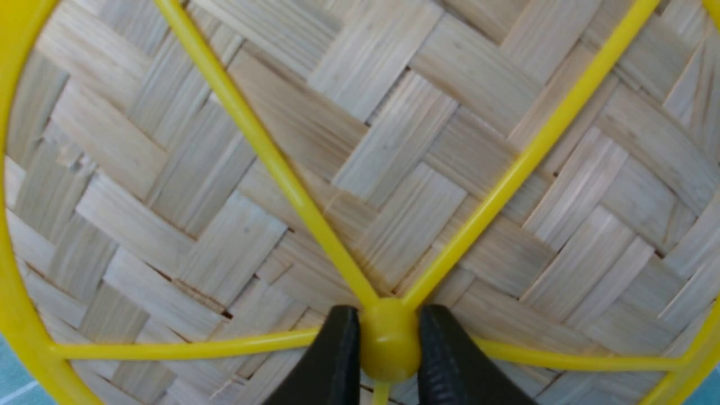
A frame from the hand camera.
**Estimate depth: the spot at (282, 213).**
12.0 cm

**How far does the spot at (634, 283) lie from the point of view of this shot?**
12.6 cm

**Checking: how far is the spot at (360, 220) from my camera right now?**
11.8 cm

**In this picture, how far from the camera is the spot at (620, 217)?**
11.9 cm

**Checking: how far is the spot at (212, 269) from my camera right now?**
12.6 cm

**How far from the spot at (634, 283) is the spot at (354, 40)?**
8.9 cm

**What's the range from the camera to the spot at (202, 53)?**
10.9 cm

